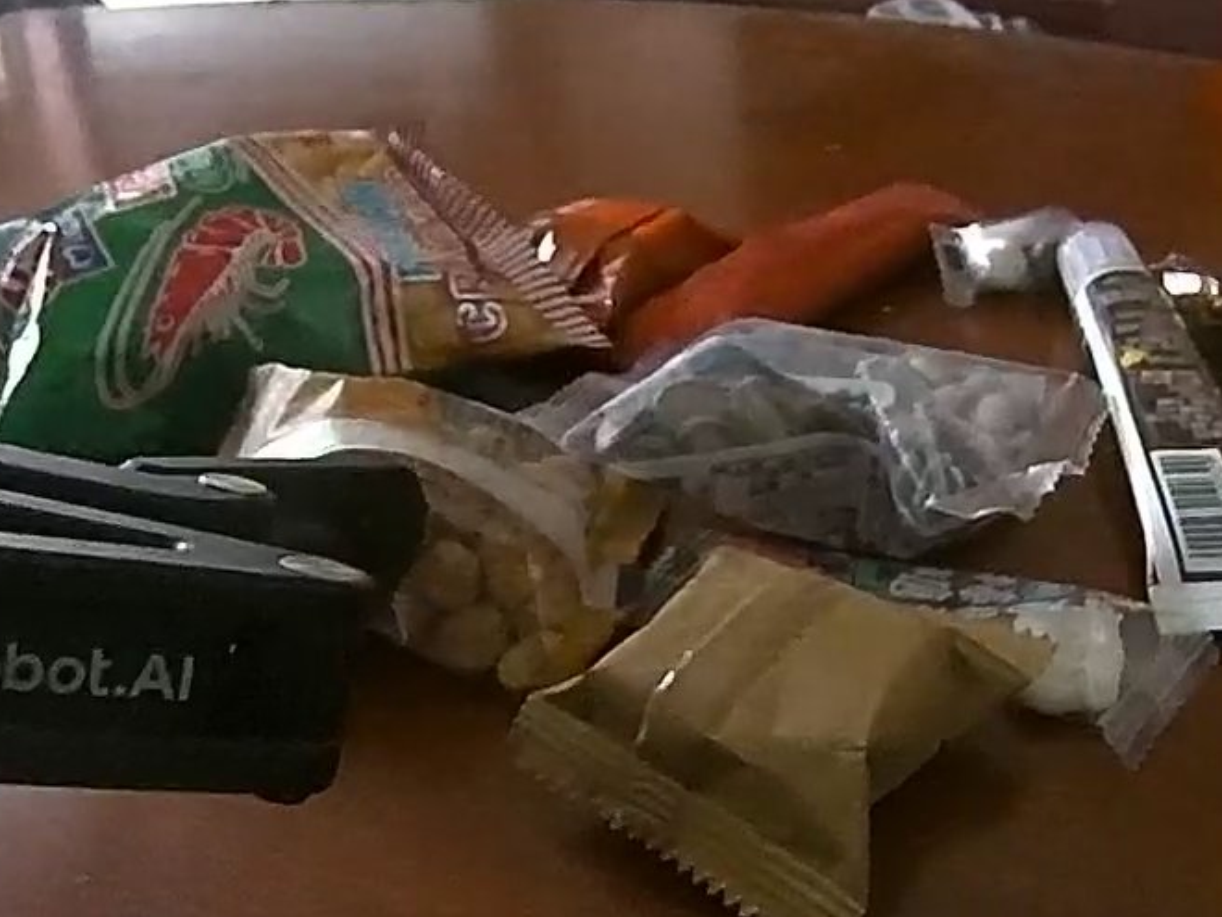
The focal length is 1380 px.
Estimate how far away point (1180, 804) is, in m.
0.187
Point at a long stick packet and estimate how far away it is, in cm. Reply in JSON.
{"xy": [1180, 441], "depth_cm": 24.0}
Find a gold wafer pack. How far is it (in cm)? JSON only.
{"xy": [763, 738], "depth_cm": 17.7}
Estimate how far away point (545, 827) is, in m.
0.198
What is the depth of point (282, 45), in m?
0.563
